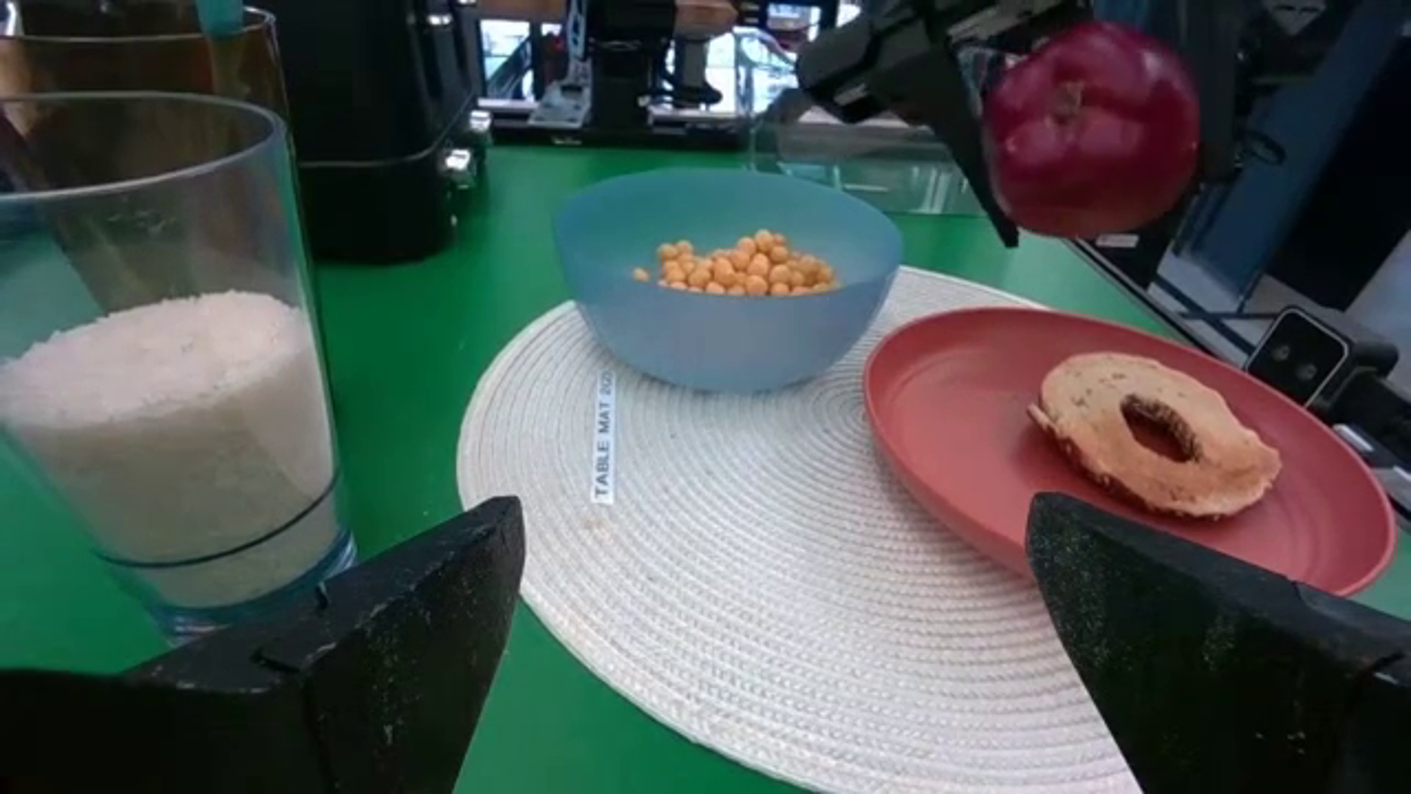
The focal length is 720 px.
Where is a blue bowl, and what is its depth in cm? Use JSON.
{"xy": [717, 342], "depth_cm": 30.8}
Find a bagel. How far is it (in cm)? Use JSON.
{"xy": [1105, 387], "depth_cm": 32.7}
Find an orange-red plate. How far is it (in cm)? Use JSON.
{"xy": [957, 371], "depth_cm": 36.1}
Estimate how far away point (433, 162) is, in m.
0.444
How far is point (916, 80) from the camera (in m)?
0.262
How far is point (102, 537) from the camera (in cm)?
18.6
